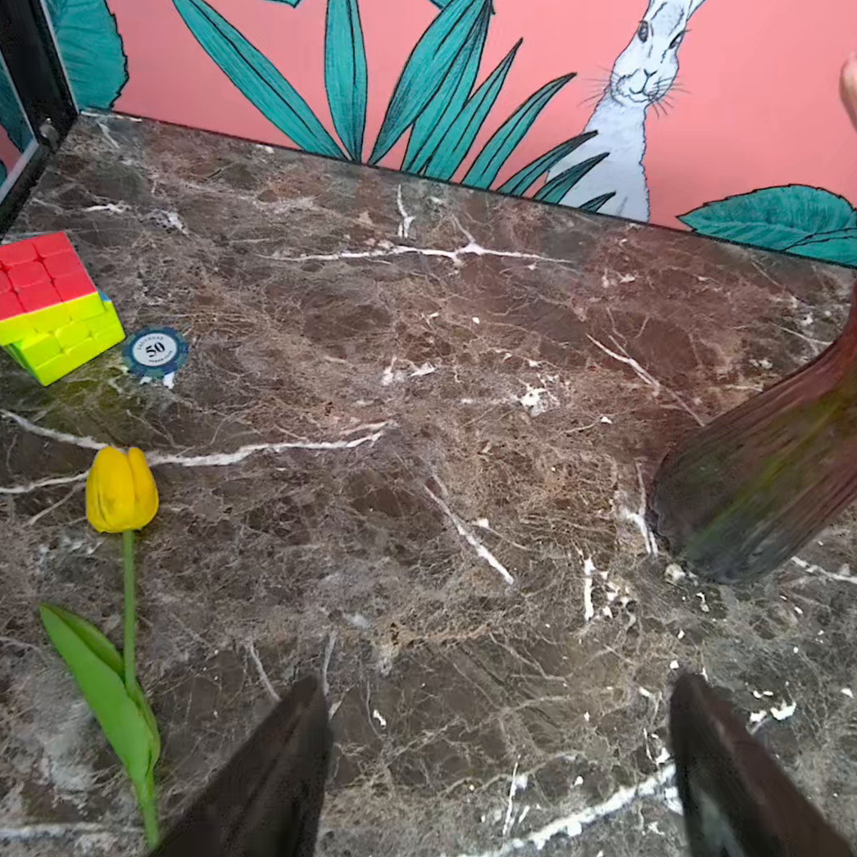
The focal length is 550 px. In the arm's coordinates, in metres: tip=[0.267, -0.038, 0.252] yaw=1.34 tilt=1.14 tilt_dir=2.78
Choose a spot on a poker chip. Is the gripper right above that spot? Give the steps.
Poker chip: pixel (154, 350)
Going straight down, the gripper lands at: (365, 793)
Offset right in the image ≈ -0.174 m
Offset up in the image ≈ 0.234 m
Image right, in the arm's axes = (cos(yaw), sin(yaw)) = (cos(1.34), sin(1.34)) = (0.229, 0.973)
Image up, in the arm's axes = (-sin(yaw), cos(yaw)) = (-0.973, 0.229)
Move = offset right × image right + offset up × image up = -0.174 × (0.229, 0.973) + 0.234 × (-0.973, 0.229) = (-0.268, -0.116) m
New position = tip + move = (0.267, -0.038) + (-0.268, -0.116) = (-0.001, -0.154) m
Distance to move = √((-0.268)² + (-0.116)²) = 0.292 m
Lined up (within 0.02 m)? 0.292 ≥ 0.02, so no
